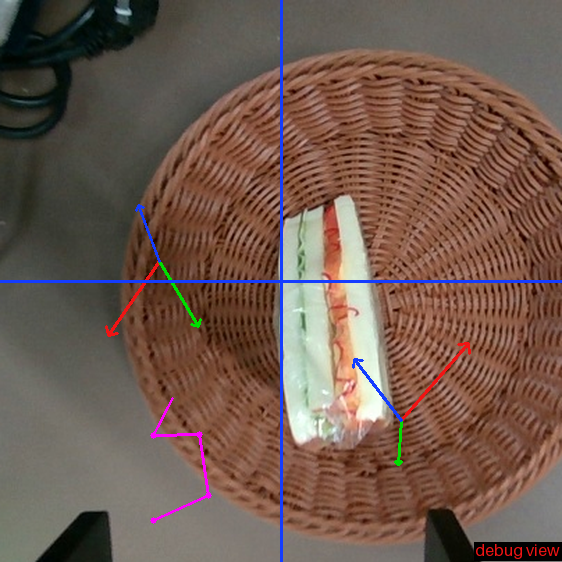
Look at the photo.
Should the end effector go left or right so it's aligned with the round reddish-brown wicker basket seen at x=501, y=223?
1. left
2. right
2
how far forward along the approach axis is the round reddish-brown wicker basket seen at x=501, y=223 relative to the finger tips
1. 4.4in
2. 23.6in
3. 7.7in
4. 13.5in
3
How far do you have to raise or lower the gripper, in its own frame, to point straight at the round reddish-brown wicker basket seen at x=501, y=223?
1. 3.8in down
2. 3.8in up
2
